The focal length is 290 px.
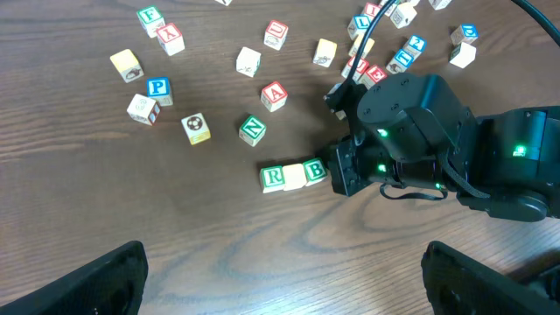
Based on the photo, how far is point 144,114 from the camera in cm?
39.0

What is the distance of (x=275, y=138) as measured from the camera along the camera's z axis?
1.457 feet

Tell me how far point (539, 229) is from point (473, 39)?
36.4 centimetres

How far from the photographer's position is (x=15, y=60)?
16.04 inches

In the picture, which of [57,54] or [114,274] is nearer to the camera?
[114,274]

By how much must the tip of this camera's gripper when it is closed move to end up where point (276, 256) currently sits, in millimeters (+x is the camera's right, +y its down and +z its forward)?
(-7, 103, 297)

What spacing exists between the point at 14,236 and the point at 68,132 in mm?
143

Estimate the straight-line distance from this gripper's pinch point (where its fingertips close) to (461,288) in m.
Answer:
0.052

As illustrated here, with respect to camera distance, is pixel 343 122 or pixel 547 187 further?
pixel 343 122

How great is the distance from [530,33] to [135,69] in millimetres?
805

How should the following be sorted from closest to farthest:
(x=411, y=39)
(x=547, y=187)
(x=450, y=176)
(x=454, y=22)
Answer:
(x=547, y=187) < (x=450, y=176) < (x=411, y=39) < (x=454, y=22)

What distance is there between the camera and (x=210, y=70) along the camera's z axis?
45.9 cm

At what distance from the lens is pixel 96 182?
379 millimetres

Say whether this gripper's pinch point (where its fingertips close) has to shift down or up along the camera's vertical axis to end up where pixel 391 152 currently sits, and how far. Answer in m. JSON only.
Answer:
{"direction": "up", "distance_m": 0.038}

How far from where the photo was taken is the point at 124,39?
448 millimetres

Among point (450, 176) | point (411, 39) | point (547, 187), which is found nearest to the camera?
point (547, 187)

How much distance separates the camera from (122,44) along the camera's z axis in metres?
0.445

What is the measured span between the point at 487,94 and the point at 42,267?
765mm

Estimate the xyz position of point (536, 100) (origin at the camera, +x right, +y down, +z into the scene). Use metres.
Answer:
(0.513, -0.116, 0.566)

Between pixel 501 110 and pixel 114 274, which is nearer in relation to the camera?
pixel 114 274

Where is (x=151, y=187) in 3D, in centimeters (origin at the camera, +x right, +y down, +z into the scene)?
(-17.9, 4.1, 39.0)

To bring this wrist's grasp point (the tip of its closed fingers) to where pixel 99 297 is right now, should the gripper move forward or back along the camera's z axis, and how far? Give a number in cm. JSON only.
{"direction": "back", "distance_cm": 1.9}

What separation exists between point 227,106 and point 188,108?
59 millimetres

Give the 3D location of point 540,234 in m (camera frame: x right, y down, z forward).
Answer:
(0.437, 0.129, 0.476)

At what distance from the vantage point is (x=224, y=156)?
0.422 meters

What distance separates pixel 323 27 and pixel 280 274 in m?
0.432

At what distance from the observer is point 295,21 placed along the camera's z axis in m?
0.519
